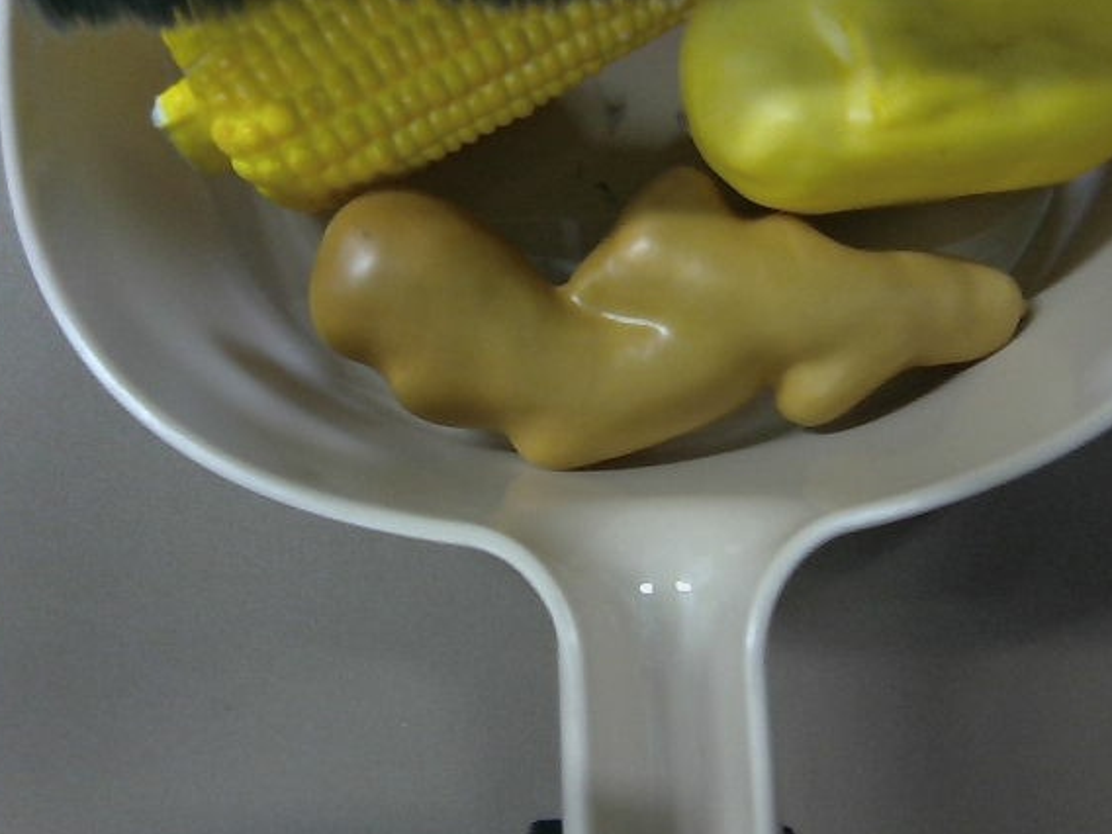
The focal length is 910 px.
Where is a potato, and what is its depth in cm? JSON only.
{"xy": [952, 57], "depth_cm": 14.3}
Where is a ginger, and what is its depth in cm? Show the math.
Pixel: (639, 322)
Opposite edges: (327, 342), (1016, 287)
Size in the image = √((1016 - 327)² + (342 - 287)²) = 691 px
Physical size ≈ 13.0 cm
Distance from the camera = focal length · physical size / size in the image = 910 · 13.0 / 691 = 17.1 cm
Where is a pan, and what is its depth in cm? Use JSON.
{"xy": [658, 598], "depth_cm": 15.4}
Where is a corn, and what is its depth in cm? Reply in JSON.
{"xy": [404, 79], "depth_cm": 15.9}
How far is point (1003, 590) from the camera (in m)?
0.19
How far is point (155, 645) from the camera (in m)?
0.21
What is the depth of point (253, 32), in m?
0.15
